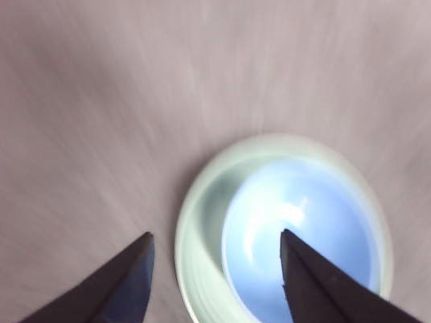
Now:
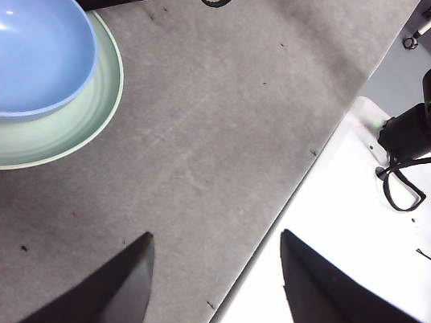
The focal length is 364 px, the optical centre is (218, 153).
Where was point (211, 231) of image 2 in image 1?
out of view
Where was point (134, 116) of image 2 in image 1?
out of view
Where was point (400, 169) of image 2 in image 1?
out of view
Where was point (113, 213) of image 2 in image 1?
out of view
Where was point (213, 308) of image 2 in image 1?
out of view
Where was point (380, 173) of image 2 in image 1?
out of view
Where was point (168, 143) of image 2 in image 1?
out of view
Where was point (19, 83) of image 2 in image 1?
out of view
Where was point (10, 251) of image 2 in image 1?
out of view
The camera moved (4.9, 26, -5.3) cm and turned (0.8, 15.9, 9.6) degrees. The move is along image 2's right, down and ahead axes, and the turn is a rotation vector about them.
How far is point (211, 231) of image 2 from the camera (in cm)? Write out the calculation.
Same point in image 1: out of view, so can't triangulate
Depth ~ 35.0 cm
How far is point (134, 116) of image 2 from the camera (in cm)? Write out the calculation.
Same point in image 1: out of view, so can't triangulate
Depth ~ 36.5 cm
